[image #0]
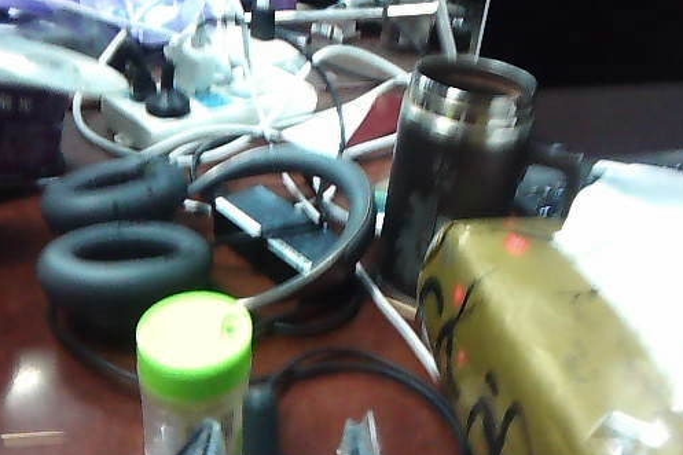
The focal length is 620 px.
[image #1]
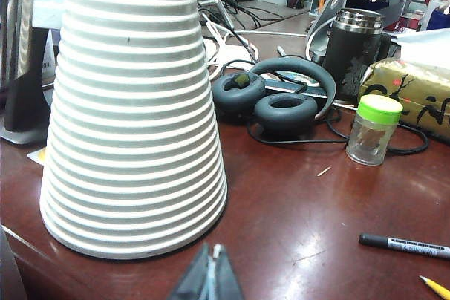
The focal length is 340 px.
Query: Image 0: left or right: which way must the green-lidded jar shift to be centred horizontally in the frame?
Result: right
